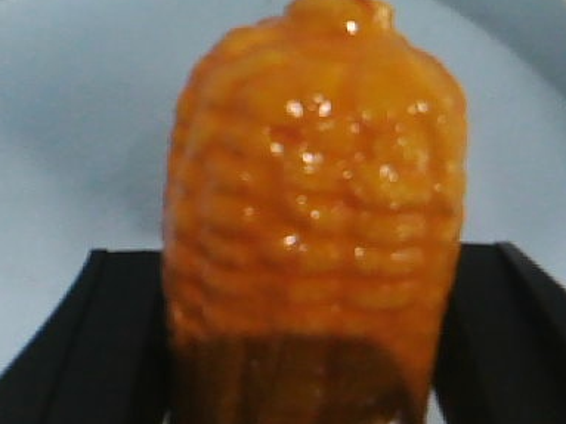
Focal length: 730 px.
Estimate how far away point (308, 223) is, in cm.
8.7
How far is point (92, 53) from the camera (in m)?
0.144
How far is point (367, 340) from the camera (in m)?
0.092
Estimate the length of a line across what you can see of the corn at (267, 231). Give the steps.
Real size ≈ 3.9 cm
Edge pixels: (164, 228), (458, 237)
Size in the image = √((458 - 164)² + (237 - 228)²) = 294 px
